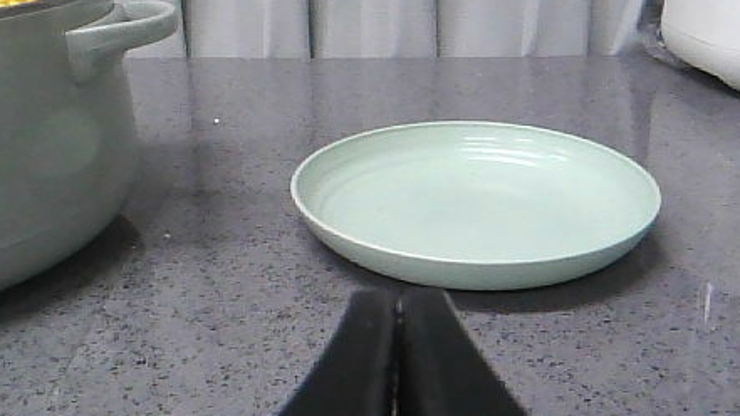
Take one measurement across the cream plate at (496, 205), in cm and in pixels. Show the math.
Real size ≈ 18.8 cm
Edges: (297, 205), (658, 205)
Size in the image = 658 - 297 = 361 px
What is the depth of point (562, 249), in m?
0.429
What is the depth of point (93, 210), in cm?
40.4
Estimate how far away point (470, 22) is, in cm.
85.6
